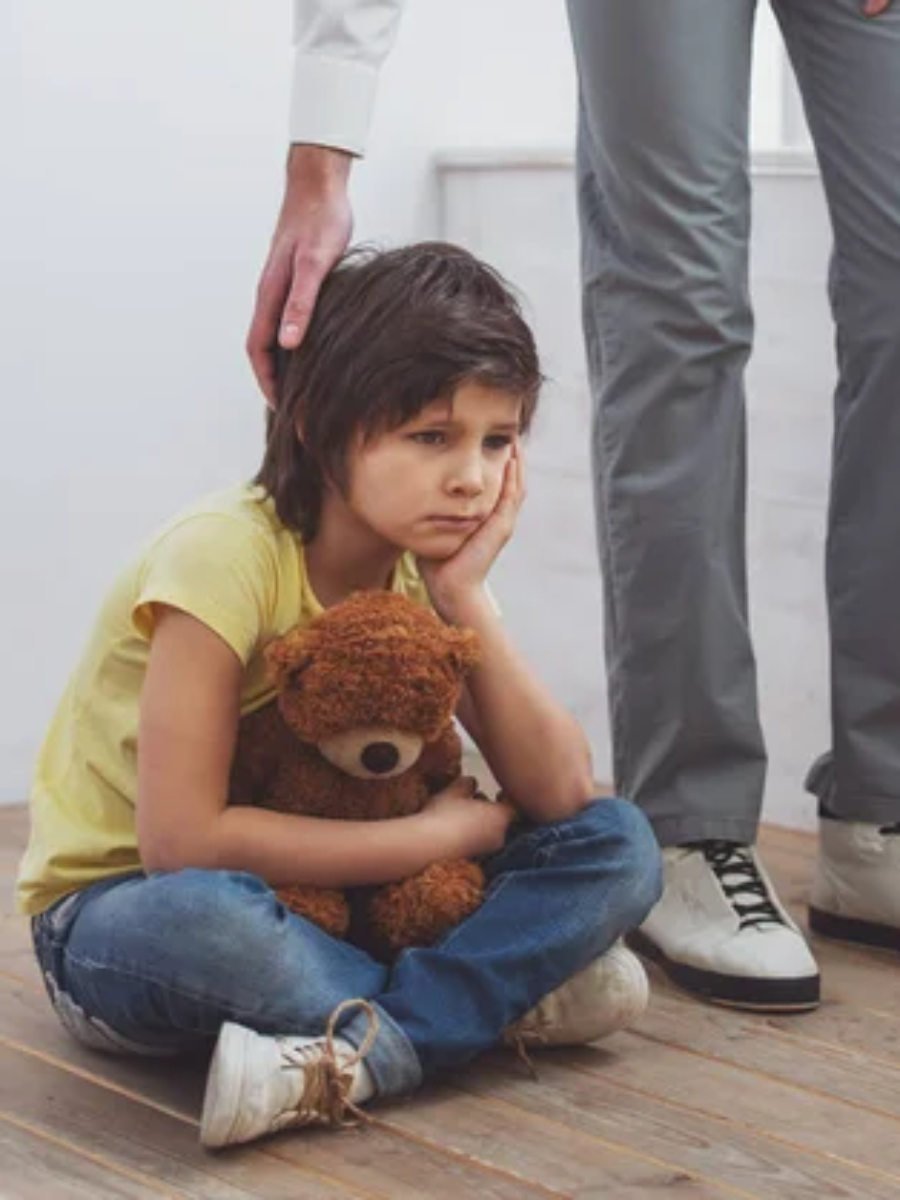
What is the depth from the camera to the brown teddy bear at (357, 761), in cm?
285.8
